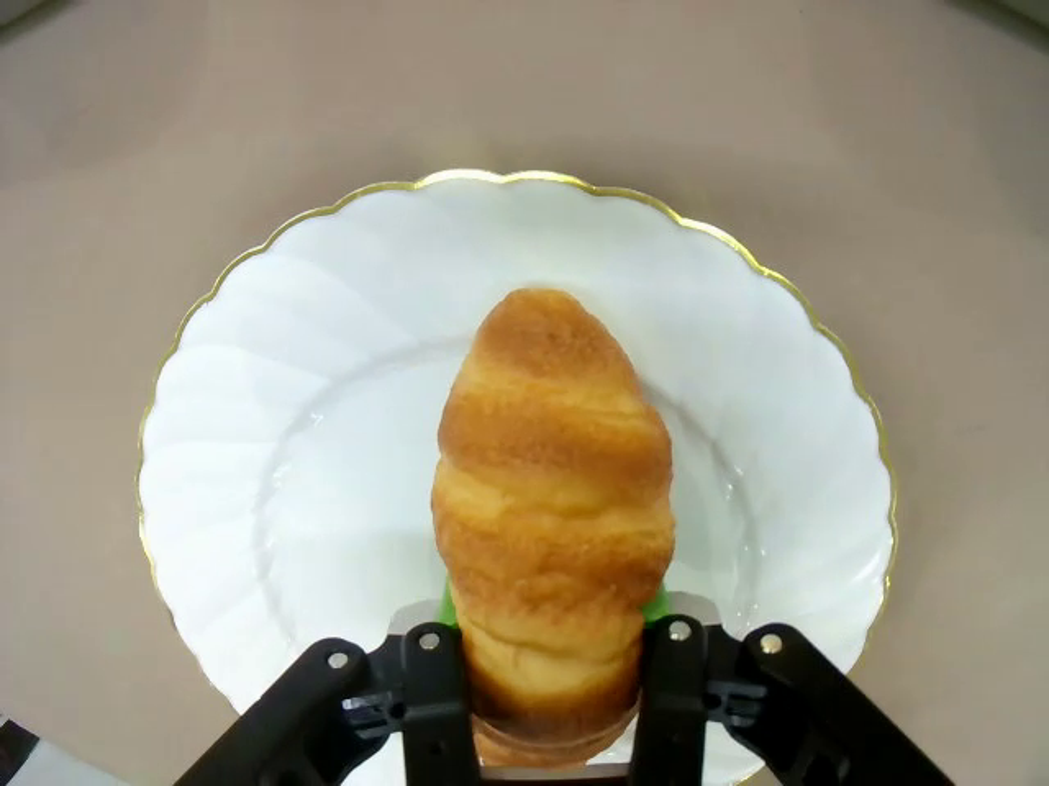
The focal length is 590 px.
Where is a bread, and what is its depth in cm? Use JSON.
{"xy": [556, 490], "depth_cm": 10.3}
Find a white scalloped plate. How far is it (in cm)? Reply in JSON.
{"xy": [297, 441], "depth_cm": 14.4}
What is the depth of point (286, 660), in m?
0.168
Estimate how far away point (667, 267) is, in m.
0.122
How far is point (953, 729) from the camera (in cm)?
17.6
